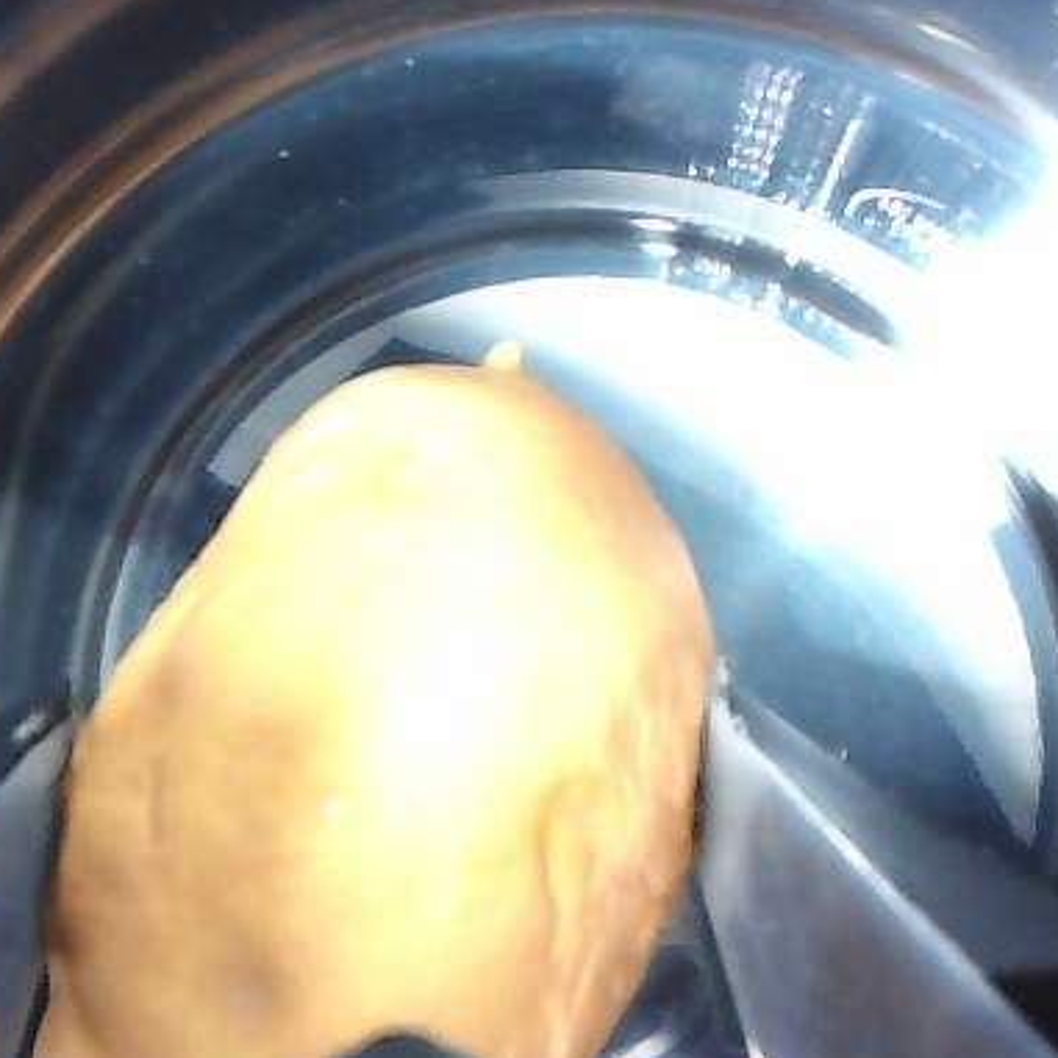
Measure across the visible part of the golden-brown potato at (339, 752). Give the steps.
True size: about 6.0 cm
Edges: (82, 724), (697, 791)
Apparent size = sqrt((697 - 82)^2 + (791 - 724)^2) = 619 px
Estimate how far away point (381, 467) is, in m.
0.116
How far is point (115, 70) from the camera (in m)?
0.144
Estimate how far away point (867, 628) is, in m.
0.174
